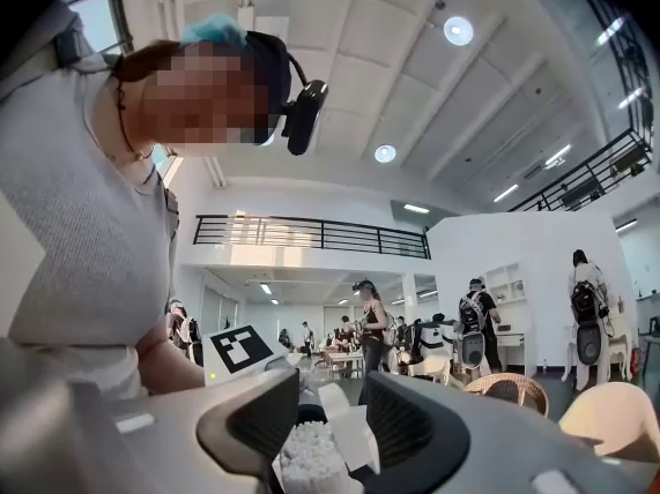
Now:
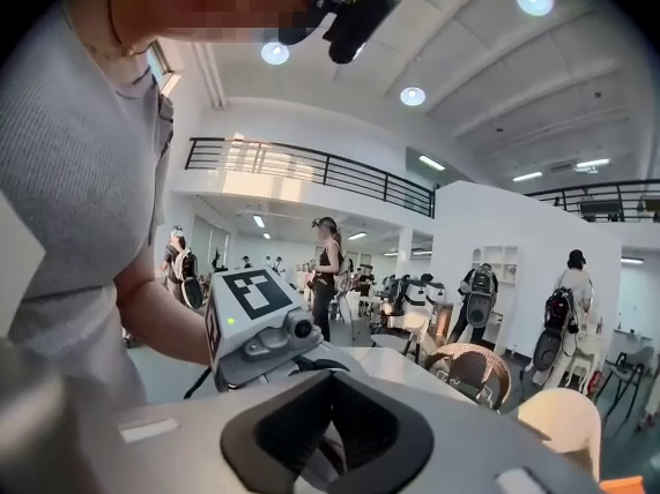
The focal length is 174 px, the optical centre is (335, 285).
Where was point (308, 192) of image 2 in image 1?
[308, 257]
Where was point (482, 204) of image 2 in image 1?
[472, 233]
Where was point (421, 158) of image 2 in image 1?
[406, 207]
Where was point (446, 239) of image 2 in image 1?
[447, 275]
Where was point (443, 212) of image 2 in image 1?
[437, 251]
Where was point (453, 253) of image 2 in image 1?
[458, 287]
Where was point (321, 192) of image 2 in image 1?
[321, 255]
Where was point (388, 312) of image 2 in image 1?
[407, 360]
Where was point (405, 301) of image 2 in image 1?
[421, 346]
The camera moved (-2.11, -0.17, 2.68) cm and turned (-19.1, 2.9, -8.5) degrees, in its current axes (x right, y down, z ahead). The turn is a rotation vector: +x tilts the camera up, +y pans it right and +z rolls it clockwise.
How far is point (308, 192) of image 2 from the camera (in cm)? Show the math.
In image 1: (308, 257)
Lens distortion: too large to triangulate
Depth by eye ≈ 324.2 cm
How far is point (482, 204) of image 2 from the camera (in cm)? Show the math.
In image 1: (472, 233)
Lens distortion: too large to triangulate
Depth by eye ≈ 271.1 cm
